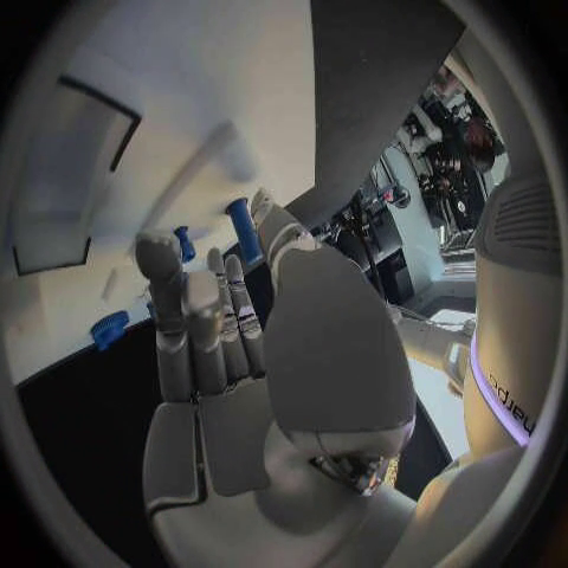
The Euclidean distance from the surface at (271, 176) to the surface at (201, 205) measures 0.064 metres.
From the viewpoint of this photo, the short blue peg @ (243, 228) is 0.123 metres away.
The 3D distance between the short blue peg @ (243, 228) and the surface at (202, 155) comes to 0.059 metres.
